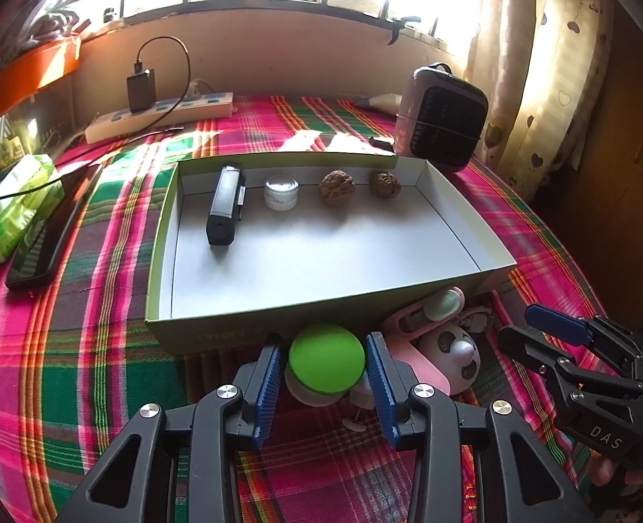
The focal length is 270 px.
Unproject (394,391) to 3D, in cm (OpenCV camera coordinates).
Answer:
(2.4, 4.2, 7.8)

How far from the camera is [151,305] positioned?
101mm

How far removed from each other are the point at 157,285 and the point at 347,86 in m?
0.570

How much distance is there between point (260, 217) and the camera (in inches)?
7.75

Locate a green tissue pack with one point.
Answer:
(12,203)

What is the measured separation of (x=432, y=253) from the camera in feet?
0.671

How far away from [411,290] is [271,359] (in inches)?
3.06

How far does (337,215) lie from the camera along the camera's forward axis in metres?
0.213

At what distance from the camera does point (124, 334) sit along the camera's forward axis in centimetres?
11.9

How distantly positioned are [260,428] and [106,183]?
0.926 feet

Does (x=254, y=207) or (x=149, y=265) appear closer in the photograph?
(x=149, y=265)

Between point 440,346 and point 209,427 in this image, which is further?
point 440,346

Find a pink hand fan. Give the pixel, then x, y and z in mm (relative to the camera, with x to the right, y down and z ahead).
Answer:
(428, 316), at (57, 29, 132)

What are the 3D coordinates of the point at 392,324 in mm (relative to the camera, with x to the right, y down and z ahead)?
(38, 34, 137)

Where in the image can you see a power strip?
[187, 111]

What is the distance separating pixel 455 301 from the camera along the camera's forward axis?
13.2 cm

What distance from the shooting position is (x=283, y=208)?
0.205 m

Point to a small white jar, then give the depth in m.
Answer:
(280, 192), 0.195 m

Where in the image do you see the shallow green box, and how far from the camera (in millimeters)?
[221,331], 114 millimeters

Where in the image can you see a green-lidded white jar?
[326,359]

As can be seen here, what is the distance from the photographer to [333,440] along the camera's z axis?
10.7 centimetres

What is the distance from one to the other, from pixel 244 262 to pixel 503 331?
16.8 centimetres

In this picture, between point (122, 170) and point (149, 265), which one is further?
point (122, 170)
